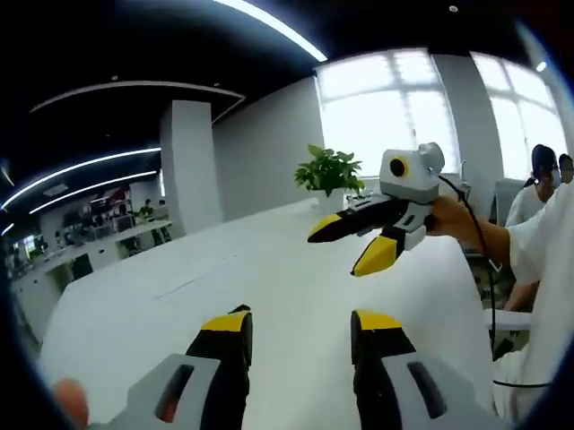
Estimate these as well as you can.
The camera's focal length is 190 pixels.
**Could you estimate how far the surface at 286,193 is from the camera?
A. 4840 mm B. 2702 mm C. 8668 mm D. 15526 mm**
B. 2702 mm

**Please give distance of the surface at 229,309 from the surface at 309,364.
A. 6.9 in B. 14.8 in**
A. 6.9 in

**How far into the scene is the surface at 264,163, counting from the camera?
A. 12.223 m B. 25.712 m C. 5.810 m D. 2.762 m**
D. 2.762 m

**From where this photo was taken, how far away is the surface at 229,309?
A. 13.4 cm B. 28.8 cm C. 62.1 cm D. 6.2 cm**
B. 28.8 cm

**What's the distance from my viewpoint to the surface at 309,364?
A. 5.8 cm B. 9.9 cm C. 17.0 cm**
C. 17.0 cm

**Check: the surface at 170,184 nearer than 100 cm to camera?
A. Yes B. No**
B. No

